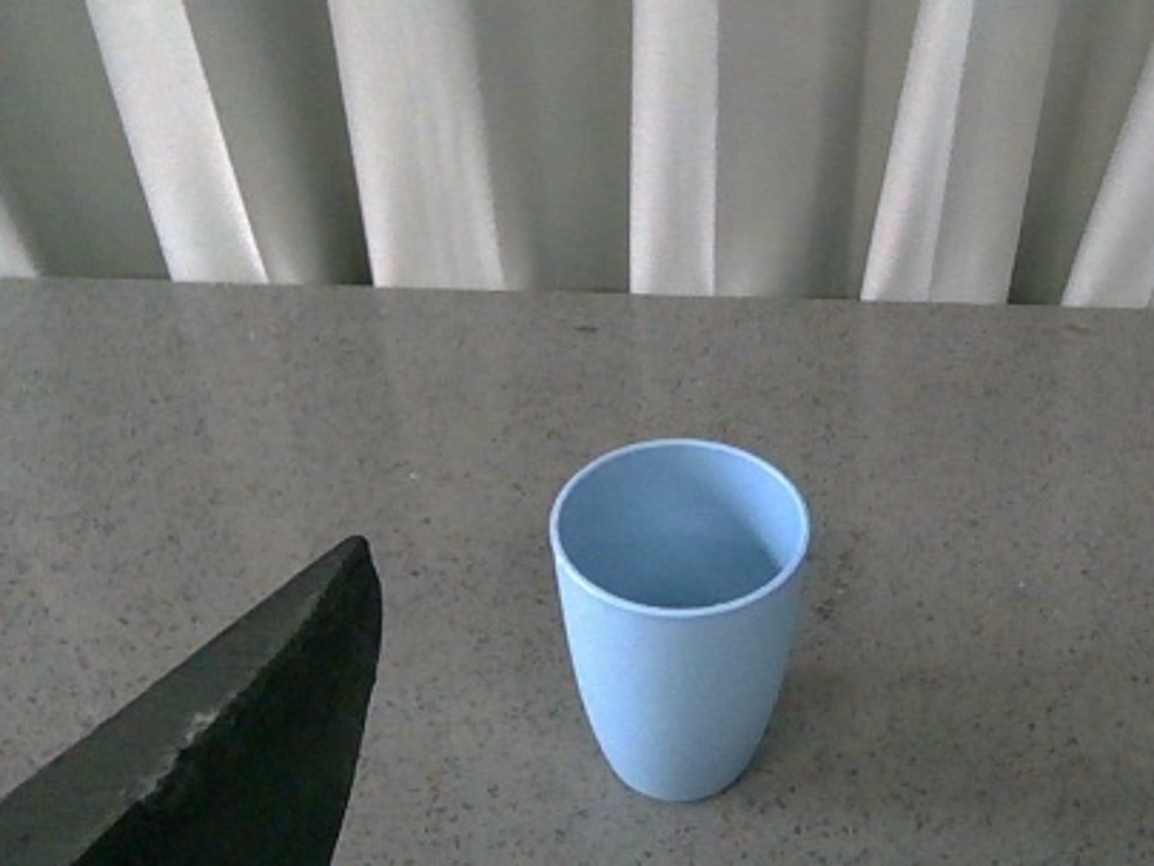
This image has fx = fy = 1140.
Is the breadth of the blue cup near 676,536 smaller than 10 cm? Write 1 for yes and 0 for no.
1
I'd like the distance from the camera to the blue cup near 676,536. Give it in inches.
Roughly 15.3 in.
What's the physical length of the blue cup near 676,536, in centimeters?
Roughly 11.6 cm.
